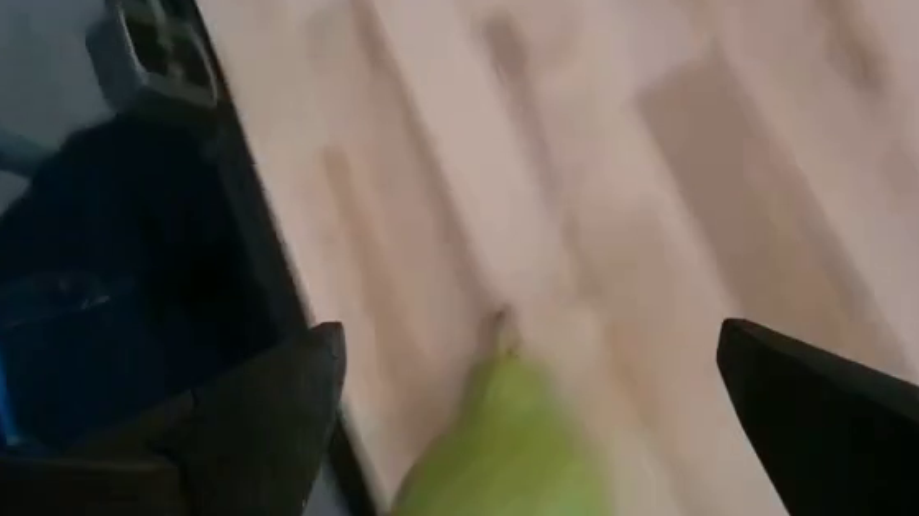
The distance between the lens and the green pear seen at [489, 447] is 23.3 cm.
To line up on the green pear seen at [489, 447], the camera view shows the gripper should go down.
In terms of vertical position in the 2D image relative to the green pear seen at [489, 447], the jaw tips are further up.
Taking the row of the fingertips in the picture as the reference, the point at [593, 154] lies above it.
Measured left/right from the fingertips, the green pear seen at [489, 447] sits 1.2 cm to the left.
